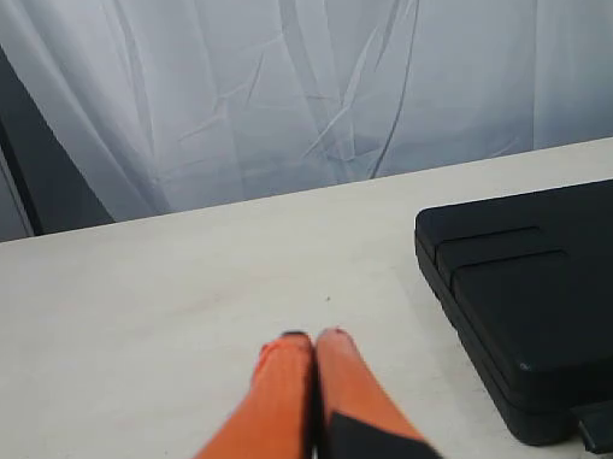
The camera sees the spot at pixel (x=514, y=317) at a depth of 14.2 inches.
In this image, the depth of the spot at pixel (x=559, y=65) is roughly 28.2 inches.
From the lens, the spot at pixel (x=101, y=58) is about 25.7 inches away.
